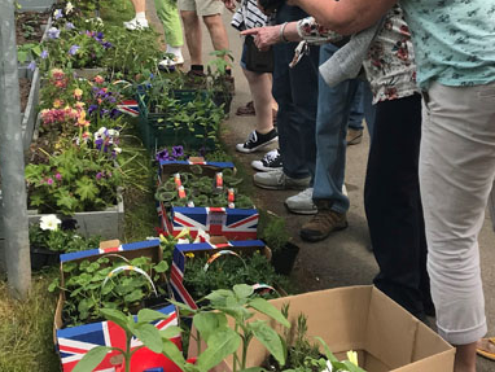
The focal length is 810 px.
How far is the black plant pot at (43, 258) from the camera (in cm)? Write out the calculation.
Endpoints: (30, 257), (59, 257)
Real size ≈ 13.1 cm
Apparent size = 59 - 30 = 29 px
Depth = focal length * real size / apparent size = 810 * 13.1 / 29 = 365.9 cm
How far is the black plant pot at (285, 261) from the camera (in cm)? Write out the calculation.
Endpoints: (287, 241), (287, 277)
Real size ≈ 16.0 cm
Apparent size = 277 - 241 = 36 px
Depth = focal length * real size / apparent size = 810 * 16.0 / 36 = 360.0 cm
